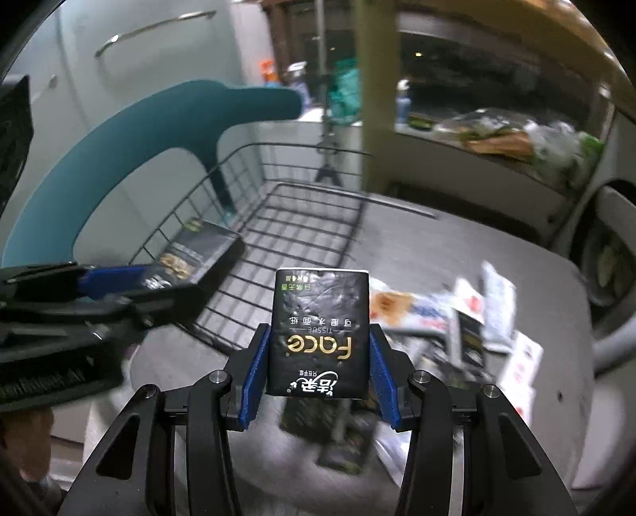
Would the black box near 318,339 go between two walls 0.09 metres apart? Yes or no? yes
